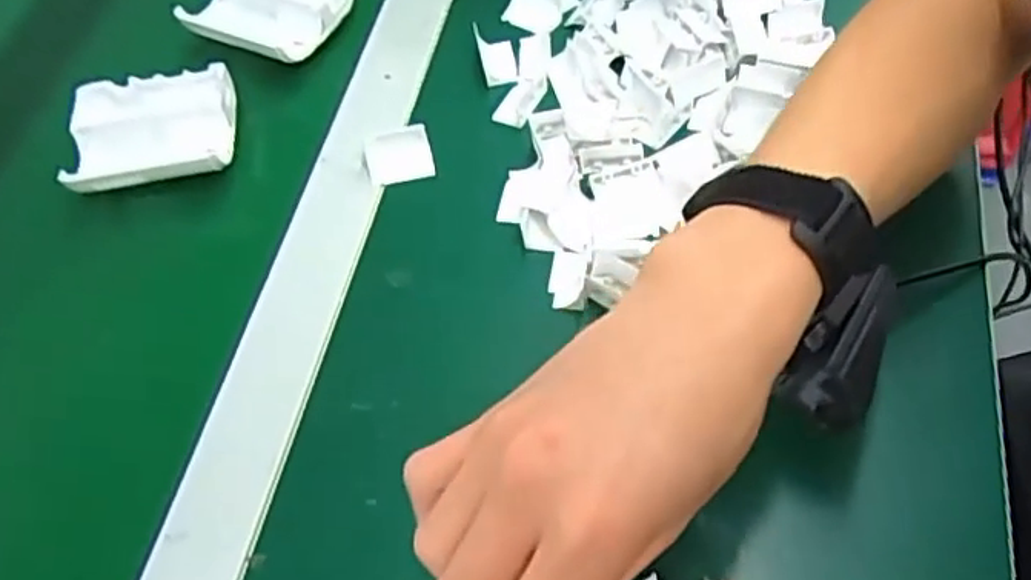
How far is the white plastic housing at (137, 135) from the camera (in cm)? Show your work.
Edges: (72, 141), (237, 115)
Real size ≈ 8.7 cm
Size in the image = √((237 - 72)² + (141 - 115)²) = 167 px
Focal length ≈ 860 px
Depth = focal length · real size / size in the image = 860 · 8.7 / 167 = 44.8 cm
